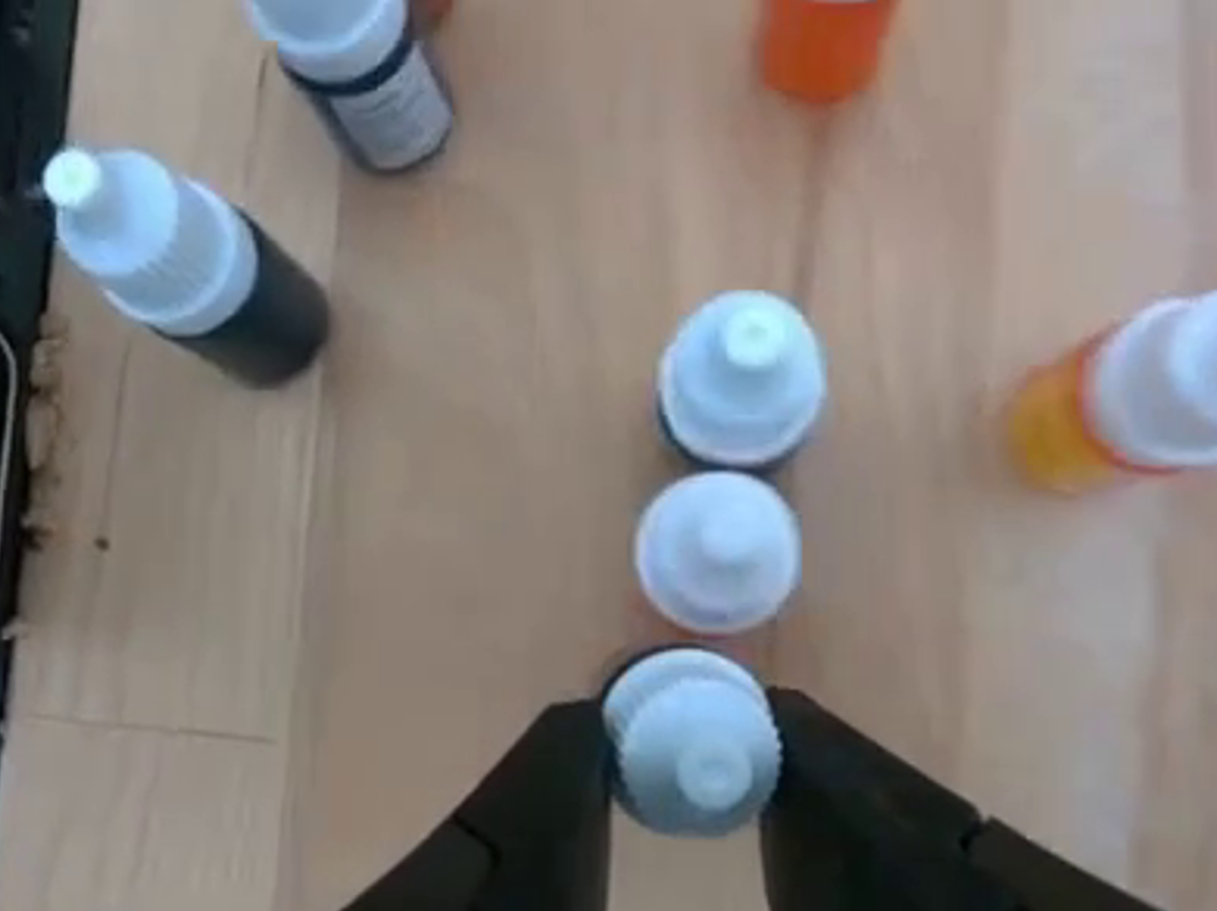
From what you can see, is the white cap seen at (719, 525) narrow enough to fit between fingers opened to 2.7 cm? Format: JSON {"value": true}
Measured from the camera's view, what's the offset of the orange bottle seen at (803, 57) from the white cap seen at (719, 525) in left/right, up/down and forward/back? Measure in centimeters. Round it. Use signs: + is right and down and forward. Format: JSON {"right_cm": 2, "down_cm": -6, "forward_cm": 3}
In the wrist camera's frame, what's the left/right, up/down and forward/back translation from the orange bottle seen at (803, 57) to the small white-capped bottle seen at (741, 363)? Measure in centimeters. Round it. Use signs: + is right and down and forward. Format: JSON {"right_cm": -1, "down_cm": 5, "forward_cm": -4}
